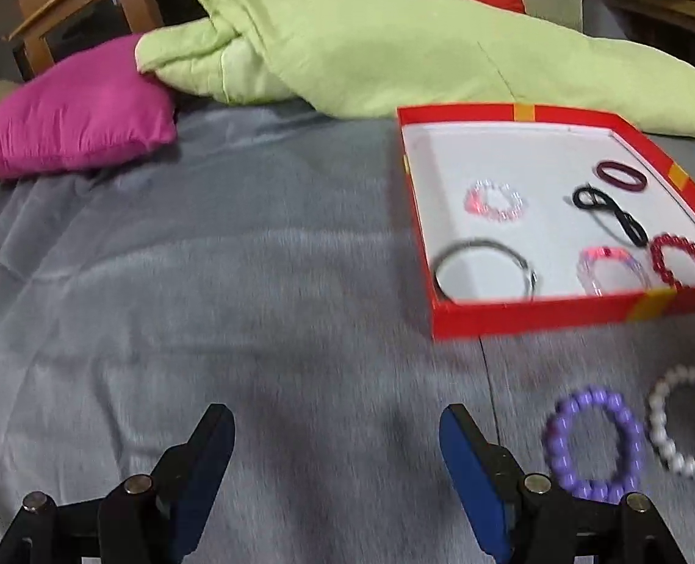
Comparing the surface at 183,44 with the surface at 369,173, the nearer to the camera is the surface at 369,173.
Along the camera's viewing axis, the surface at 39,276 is 35 cm out.
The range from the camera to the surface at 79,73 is 40 cm.
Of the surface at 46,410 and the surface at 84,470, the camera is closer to the surface at 84,470.
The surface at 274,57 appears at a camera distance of 37 cm.
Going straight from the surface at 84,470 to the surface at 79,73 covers 57 cm.
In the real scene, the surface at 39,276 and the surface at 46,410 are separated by 24 cm, point to point.
